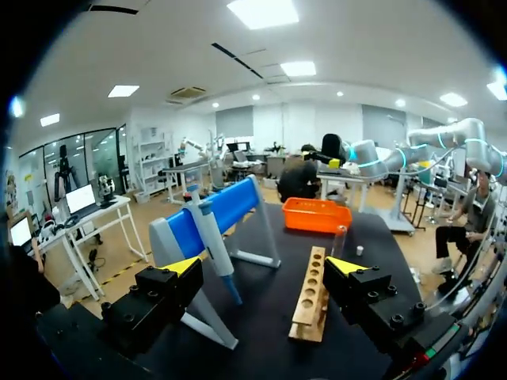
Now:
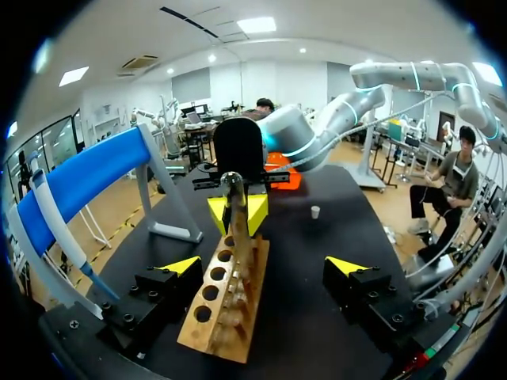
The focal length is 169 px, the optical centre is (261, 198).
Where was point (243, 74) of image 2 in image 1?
[285, 114]
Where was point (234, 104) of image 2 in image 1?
[276, 145]
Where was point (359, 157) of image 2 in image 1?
[391, 202]
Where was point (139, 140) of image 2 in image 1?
[252, 188]
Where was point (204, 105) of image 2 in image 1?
[247, 143]
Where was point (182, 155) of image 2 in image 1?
hidden
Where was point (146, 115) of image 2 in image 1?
[195, 146]
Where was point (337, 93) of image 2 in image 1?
[373, 136]
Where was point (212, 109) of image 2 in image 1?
[254, 147]
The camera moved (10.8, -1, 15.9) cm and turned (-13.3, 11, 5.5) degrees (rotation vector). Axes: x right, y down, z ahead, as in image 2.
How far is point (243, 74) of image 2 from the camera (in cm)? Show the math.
In image 1: (285, 114)
Lens distortion: too large to triangulate
Estimated depth ≈ 416.3 cm
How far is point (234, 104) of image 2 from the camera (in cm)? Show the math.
In image 1: (276, 145)
Lens distortion: too large to triangulate
Estimated depth ≈ 393.1 cm
